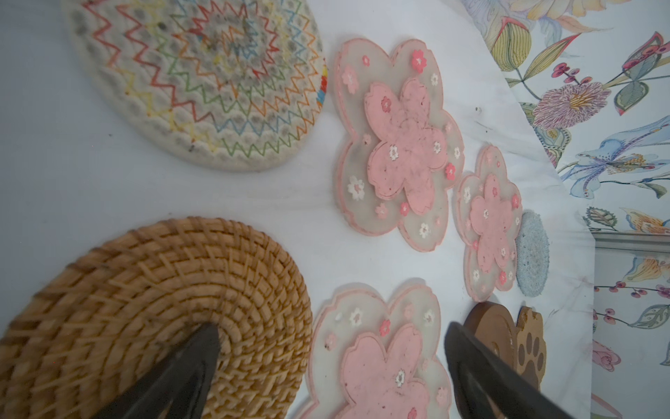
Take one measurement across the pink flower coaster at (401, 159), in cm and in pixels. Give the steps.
Physical span ≈ 12.9 cm
Edge pixels: (398, 47), (401, 232)
Apparent span = sqrt((401 - 398)^2 + (232 - 47)^2) = 185 px
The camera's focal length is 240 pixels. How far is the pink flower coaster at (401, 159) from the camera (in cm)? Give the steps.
Depth = focal length * physical span / apparent span = 240 * 12.9 / 185 = 16.7 cm
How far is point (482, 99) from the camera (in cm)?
25.7
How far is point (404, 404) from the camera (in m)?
0.17
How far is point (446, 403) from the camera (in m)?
0.20
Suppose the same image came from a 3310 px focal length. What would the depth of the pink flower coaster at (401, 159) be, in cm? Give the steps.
Depth = focal length * physical span / apparent span = 3310 * 12.9 / 185 = 230.8 cm
